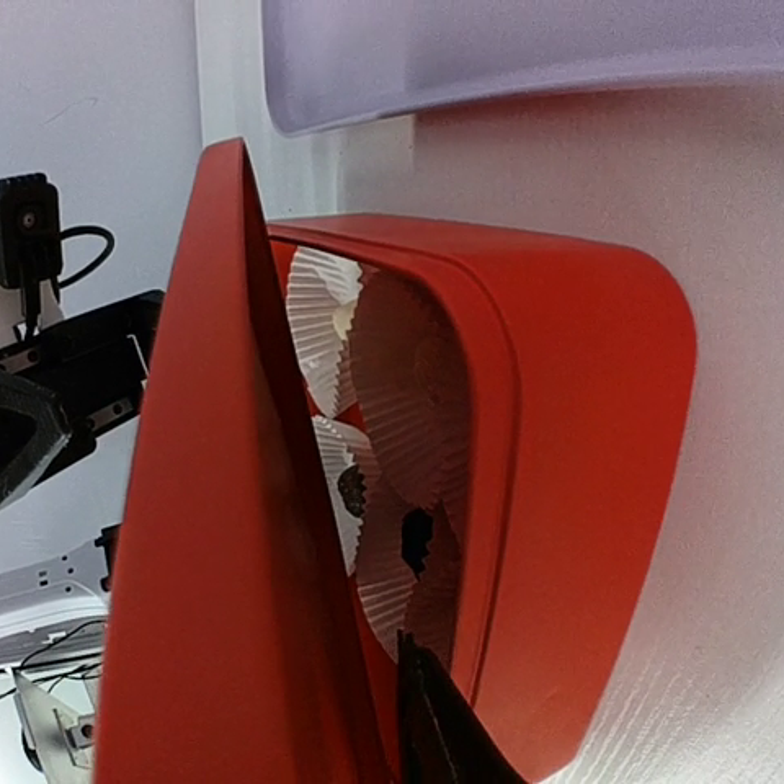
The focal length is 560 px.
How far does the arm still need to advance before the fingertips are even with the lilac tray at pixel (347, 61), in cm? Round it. About 19 cm along the axis.
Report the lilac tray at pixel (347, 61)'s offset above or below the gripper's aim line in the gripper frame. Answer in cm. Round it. Go 12 cm up.
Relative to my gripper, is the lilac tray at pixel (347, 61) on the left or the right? Right, that's it.
